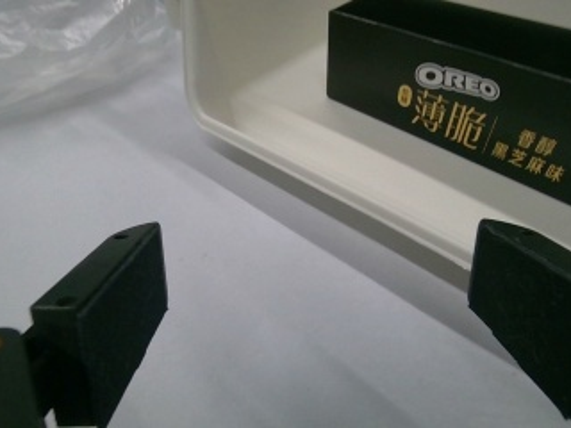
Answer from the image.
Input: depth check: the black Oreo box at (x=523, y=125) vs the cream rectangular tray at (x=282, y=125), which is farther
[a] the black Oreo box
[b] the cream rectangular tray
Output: [b]
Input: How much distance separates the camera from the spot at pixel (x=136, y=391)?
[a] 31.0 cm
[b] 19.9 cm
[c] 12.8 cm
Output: [c]
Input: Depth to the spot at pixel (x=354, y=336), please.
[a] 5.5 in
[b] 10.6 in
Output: [a]
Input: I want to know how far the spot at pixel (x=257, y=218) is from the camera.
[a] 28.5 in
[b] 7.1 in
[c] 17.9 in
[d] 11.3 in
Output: [b]
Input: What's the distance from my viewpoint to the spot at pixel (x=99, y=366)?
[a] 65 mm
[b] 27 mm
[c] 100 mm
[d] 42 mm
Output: [a]
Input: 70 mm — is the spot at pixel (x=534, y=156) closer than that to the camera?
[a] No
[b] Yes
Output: [a]
